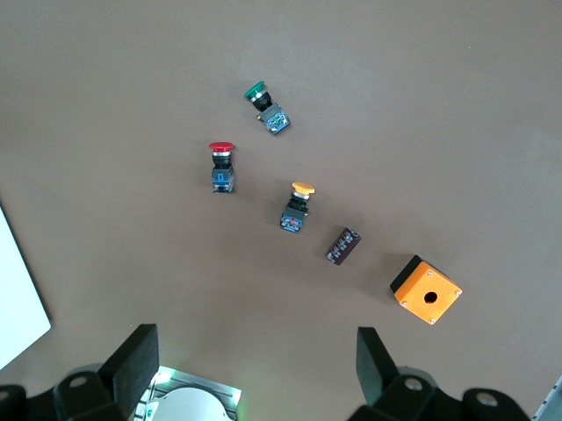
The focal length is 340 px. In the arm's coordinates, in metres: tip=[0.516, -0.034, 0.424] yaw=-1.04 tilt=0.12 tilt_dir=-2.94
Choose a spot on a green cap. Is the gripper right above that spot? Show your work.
Green cap: pixel (258, 87)
Where the gripper would land: (283, 190)
Error right in the image ~ -0.035 m
Error up in the image ~ 0.163 m
Image right, in the arm's axes = (cos(yaw), sin(yaw)) = (cos(-1.04), sin(-1.04)) = (0.506, -0.862)
Image up, in the arm's axes = (-sin(yaw), cos(yaw)) = (0.862, 0.506)
Move = error right * image right + error up * image up = -0.035 * (0.506, -0.862) + 0.163 * (0.862, 0.506) = (0.123, 0.113) m
New position = tip + move = (0.516, -0.034) + (0.123, 0.113) = (0.639, 0.079) m
Distance to move = sqrt(0.123**2 + 0.113**2) = 0.167 m
Lined up (within 0.02 m)? 0.167 >= 0.02, so no
